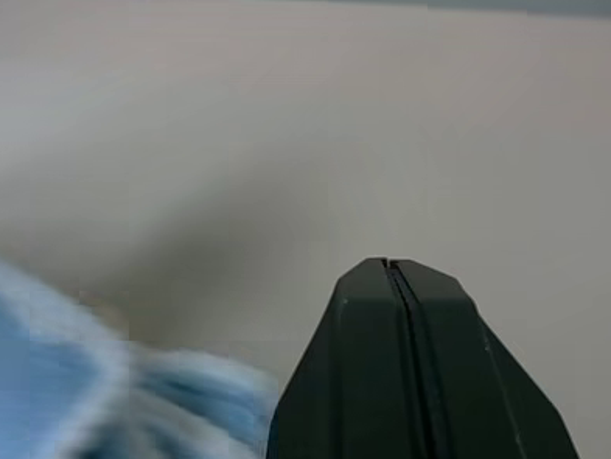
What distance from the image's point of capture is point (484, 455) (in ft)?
0.194

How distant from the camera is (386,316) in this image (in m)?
0.072

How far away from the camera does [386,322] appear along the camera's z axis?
0.234 feet

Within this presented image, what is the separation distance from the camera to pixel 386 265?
0.087 meters

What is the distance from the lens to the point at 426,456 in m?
0.060

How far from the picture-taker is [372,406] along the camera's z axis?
0.205 ft

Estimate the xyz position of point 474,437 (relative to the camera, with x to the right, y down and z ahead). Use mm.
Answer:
(17, 21, 60)

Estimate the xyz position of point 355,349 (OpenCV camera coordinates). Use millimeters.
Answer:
(6, 13, 68)

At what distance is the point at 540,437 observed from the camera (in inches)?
2.48

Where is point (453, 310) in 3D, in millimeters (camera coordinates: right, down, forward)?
(18, 10, 74)

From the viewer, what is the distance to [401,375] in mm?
66

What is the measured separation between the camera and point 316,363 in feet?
0.234
